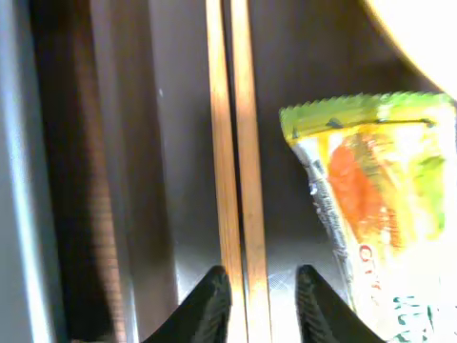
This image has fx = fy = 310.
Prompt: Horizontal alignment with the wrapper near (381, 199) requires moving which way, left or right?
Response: It's right for the wrapper near (381, 199).

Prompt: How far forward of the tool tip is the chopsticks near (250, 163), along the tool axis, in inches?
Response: Approximately 1.2 inches.

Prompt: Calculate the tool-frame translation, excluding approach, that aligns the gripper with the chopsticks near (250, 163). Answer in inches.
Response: Move 0.1 inches to the left and 1.0 inches up.

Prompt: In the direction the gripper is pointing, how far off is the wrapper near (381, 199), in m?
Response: 0.019 meters from the fingertips.

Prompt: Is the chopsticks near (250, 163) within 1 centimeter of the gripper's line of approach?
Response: nope

